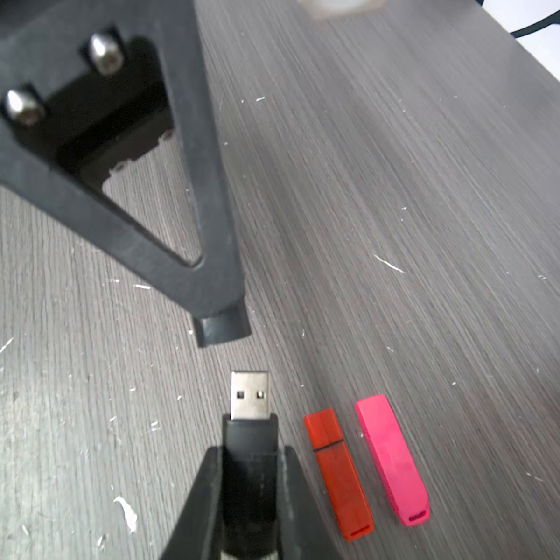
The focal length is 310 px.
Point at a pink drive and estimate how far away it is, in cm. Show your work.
Location: (405, 488)
Opposite edges: (376, 467), (410, 454)
Span in pixels = √((410 - 376)² + (467 - 454)²) = 36 px
Actual span ≈ 2.0 cm
Depth = focal length · actual span / span in pixels = 310 · 2.0 / 36 = 17.2 cm
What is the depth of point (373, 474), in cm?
16.8
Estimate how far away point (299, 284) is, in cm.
21.5
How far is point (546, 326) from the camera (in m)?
0.223
